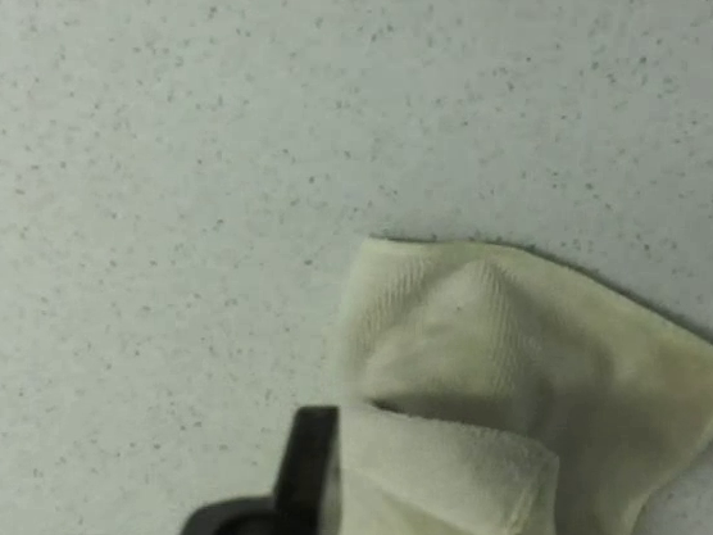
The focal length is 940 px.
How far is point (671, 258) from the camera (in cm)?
31.9
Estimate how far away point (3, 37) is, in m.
0.306
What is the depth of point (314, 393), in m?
0.354
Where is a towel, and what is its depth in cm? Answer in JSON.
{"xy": [536, 399], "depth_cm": 32.1}
